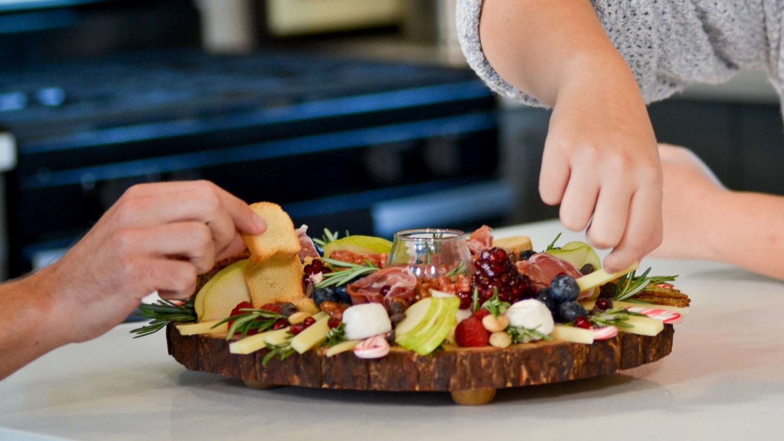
Which is nearer to us in this shot, the white cheese wedge near 258,341 or the green apple slice near 359,245?
the white cheese wedge

How far apart are the green apple slice near 359,245 and the spot at 172,281 in real space, point to point? Roughly is fine.
about 24 cm

Is the prosciutto slice near 383,279 more than 200 cm from where the picture was taken? Write 1 for yes and 0 for no.
0

Distance of the rosemary sprig near 250,321 relative to the prosciutto slice near 383,279? Roughly is fine.
about 12 cm

Estimate how far from the lens the spot at 547,321 is. Roughly is fine.
about 111 cm

What's the camera depth reading for the rosemary sprig near 250,321? Roughly is fine.
about 116 cm

